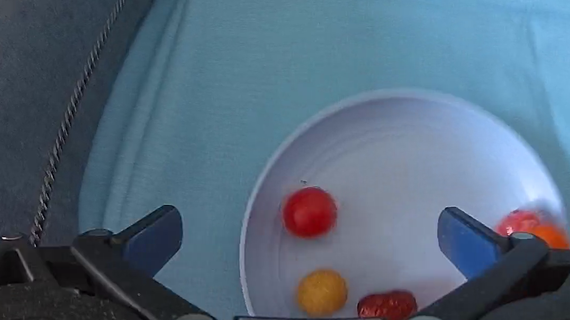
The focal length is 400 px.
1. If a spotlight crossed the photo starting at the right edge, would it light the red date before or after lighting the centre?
Before.
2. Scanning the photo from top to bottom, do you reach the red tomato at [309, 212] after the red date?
No.
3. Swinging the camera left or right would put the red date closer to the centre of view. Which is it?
Right.
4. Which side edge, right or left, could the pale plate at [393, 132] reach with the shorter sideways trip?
Right.
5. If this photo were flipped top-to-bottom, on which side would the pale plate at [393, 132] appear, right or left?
Right.
